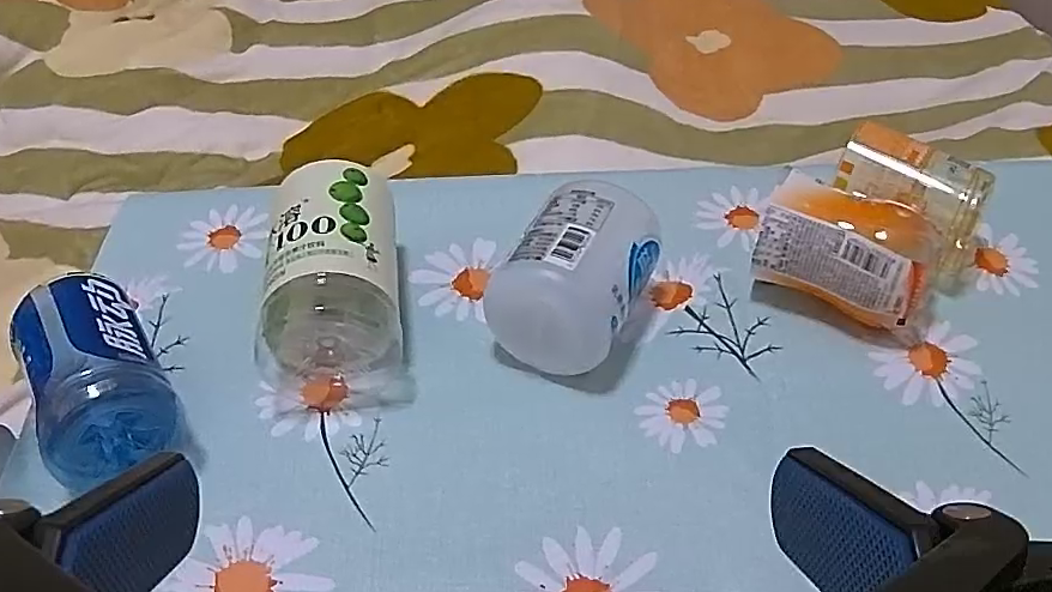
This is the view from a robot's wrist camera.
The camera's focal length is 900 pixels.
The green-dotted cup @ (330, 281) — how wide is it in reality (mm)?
I'd say 56 mm.

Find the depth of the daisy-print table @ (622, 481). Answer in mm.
Somewhere near 348 mm.

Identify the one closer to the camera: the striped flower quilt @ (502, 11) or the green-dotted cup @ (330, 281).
Closer: the green-dotted cup

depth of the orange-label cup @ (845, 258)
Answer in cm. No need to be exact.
Approximately 38 cm.

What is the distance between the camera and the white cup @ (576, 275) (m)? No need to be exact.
I'd say 0.36 m.

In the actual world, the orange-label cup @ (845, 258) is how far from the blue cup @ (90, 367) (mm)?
Best guess: 323 mm.

